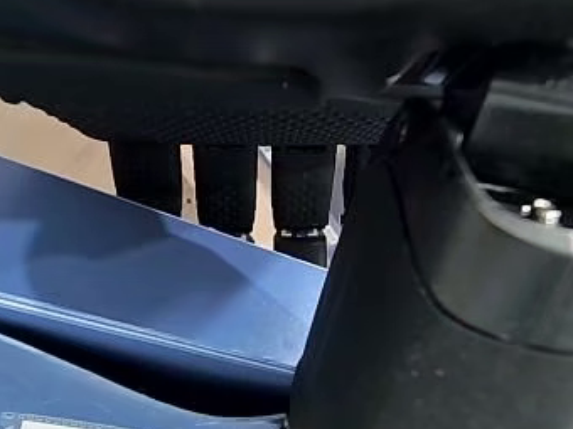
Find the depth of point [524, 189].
approximately 5.9 centimeters
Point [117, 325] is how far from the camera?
approximately 9.2 centimeters
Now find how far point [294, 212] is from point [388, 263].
approximately 9.3 centimeters
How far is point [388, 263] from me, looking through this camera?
approximately 6.2 centimeters
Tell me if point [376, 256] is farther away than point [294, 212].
nope
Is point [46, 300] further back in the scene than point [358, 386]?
yep
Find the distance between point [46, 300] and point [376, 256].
approximately 6.1 centimeters
